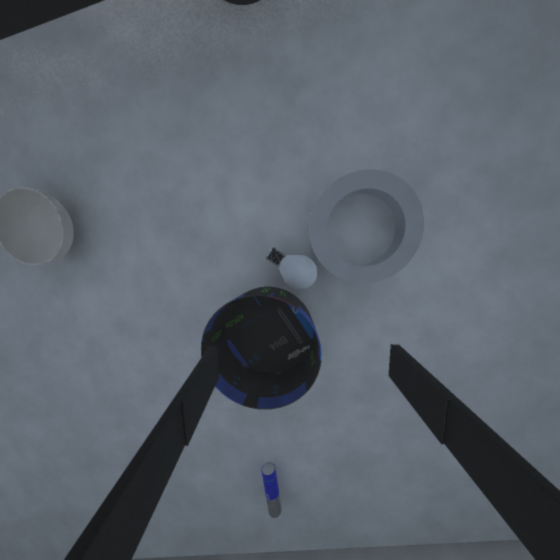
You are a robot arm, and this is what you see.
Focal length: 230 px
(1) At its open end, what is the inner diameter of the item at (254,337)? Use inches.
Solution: 4.5
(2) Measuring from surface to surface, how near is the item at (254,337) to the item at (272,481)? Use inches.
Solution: 5.1
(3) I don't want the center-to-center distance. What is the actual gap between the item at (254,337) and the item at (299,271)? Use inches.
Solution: 0.3
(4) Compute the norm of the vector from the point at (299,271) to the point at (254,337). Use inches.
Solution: 4.1
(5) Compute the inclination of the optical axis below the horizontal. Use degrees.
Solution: 80
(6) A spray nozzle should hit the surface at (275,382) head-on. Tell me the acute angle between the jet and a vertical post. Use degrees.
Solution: 86
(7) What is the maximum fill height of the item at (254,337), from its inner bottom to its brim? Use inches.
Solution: 2.3
